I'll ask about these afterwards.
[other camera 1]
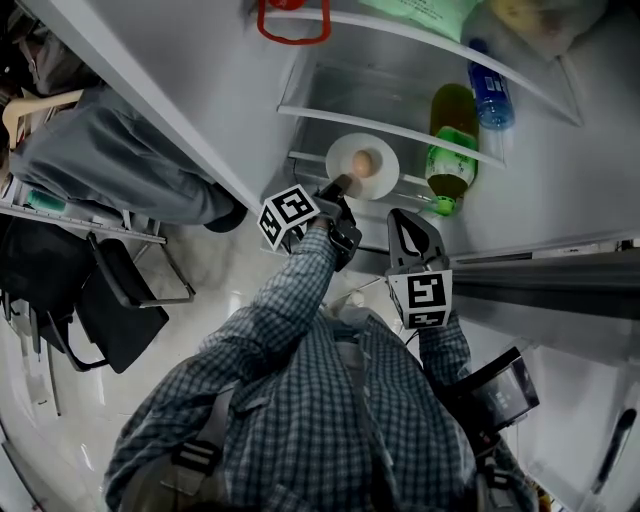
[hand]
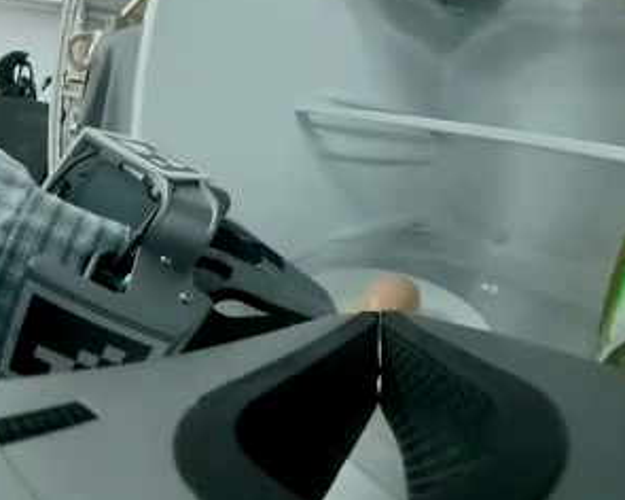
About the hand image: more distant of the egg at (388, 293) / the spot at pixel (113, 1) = the spot at pixel (113, 1)
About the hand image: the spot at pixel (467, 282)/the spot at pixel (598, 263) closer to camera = the spot at pixel (598, 263)
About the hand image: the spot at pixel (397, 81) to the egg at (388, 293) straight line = 29.4 cm
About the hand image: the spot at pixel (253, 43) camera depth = 24.8 cm
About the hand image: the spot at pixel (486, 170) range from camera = 41.2 cm
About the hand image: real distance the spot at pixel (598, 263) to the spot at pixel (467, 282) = 19.3 cm
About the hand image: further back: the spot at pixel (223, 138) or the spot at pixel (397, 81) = the spot at pixel (397, 81)
